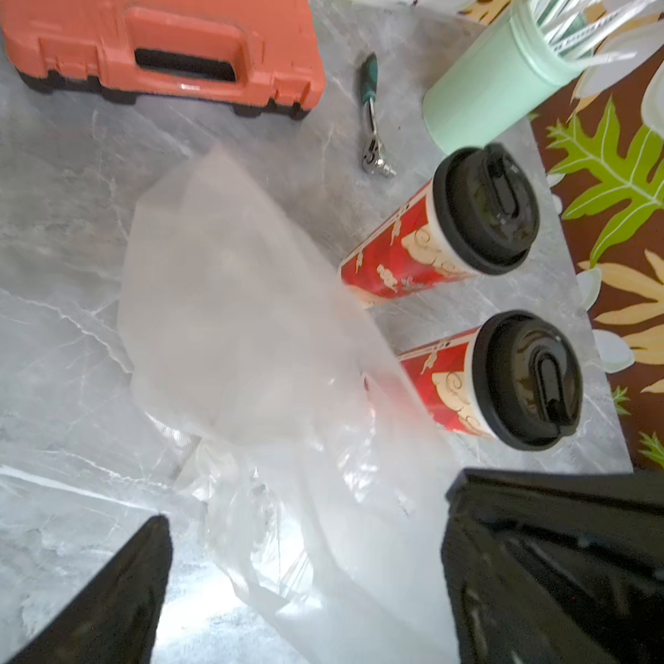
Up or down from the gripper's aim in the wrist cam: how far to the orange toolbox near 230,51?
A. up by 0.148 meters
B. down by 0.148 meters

A

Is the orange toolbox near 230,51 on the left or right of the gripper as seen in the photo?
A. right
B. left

B

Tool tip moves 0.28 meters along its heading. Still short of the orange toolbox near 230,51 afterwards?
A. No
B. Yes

B

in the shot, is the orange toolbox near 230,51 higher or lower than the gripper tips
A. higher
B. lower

A

